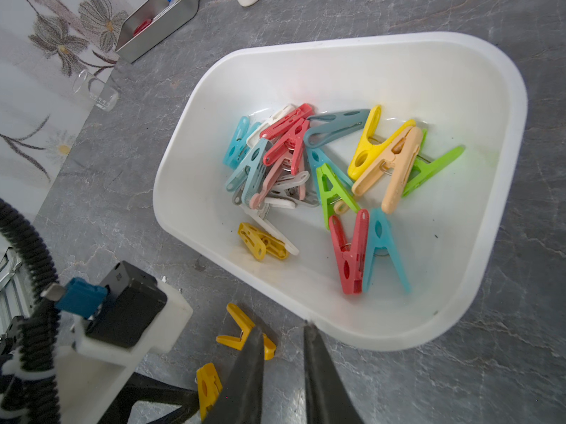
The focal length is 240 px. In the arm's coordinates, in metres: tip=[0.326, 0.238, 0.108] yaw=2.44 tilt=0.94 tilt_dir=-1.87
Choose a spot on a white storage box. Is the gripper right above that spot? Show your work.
White storage box: at (508, 91)
Spot straight below the gripper: (343, 326)
Error right in the picture: about 0.103 m
Error up in the picture: about 0.099 m
Picture right, in the arm's axes = (cos(yaw), sin(yaw)) = (cos(2.44), sin(2.44)) = (-0.764, 0.645)
Picture up, in the arm's axes = (-sin(yaw), cos(yaw)) = (-0.645, -0.764)
Move = error right * picture right + error up * picture up = 0.103 * (-0.764, 0.645) + 0.099 * (-0.645, -0.764) = (-0.143, -0.009) m
Goal = tip + move = (0.326, 0.238) + (-0.143, -0.009) = (0.183, 0.229) m
Distance to move = sqrt((-0.143)^2 + (-0.009)^2) = 0.143 m
Lined up (within 0.02 m)? 0.143 >= 0.02, so no
